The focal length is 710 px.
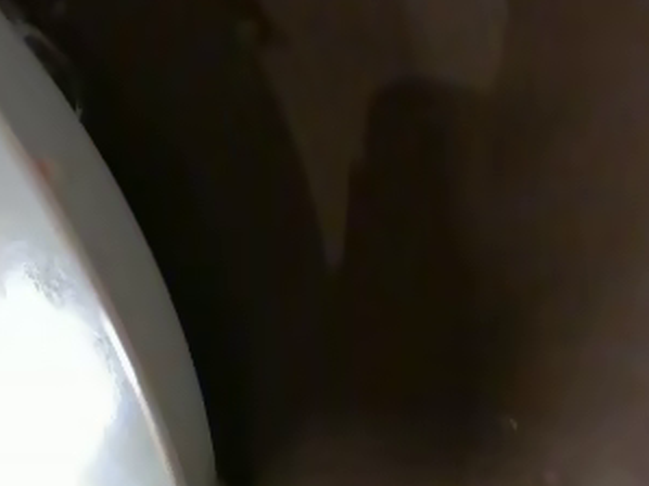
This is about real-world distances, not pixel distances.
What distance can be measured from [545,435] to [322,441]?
0.083 feet

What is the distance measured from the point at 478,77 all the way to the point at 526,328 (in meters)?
0.026

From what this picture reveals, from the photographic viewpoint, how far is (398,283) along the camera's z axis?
7.8cm

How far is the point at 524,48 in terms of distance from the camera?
6.7 centimetres

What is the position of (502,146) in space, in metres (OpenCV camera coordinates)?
(0.016, -0.009, 0.070)

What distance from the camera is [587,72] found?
0.066 metres

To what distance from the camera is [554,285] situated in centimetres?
7.4

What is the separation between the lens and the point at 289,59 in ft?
0.237

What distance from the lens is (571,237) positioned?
0.236ft

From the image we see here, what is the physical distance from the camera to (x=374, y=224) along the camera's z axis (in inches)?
3.02

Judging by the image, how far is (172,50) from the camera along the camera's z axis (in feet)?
0.246

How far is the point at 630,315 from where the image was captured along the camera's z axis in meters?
0.073

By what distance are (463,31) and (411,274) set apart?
0.025 metres

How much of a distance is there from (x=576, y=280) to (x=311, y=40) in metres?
0.035

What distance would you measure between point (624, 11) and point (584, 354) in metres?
0.033

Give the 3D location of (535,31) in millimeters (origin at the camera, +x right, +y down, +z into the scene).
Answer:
(18, -18, 66)

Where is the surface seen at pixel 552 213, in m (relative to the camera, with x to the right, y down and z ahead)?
(0.021, -0.003, 0.071)
